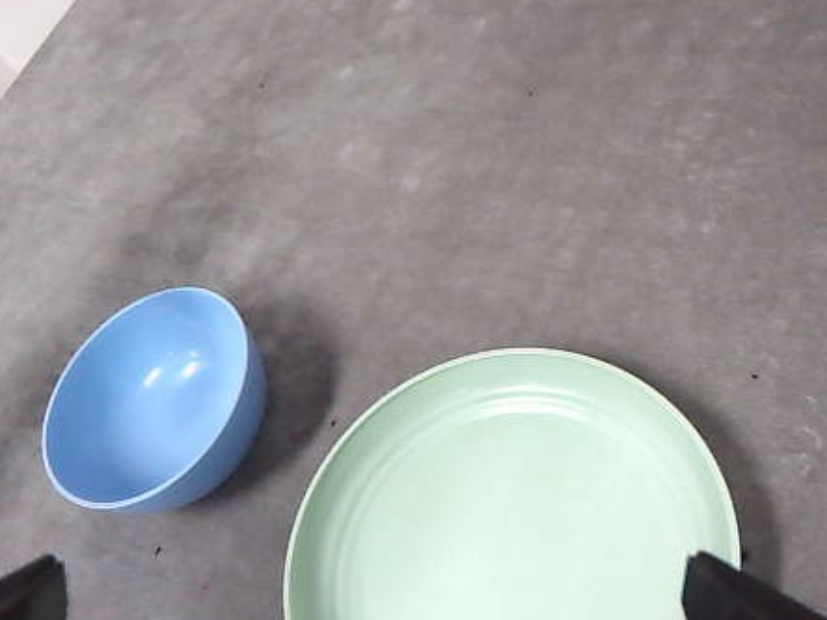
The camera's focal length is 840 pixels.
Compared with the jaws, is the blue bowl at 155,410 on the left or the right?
left
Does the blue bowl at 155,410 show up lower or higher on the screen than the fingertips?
higher
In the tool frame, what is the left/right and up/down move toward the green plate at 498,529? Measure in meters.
0.056 meters right; 0.131 meters down
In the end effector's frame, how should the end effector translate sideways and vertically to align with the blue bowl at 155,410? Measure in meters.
0.133 meters left; 0.130 meters down
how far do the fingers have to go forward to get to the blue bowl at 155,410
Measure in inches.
14.3 inches
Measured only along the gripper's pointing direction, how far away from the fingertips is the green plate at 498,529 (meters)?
0.228 meters
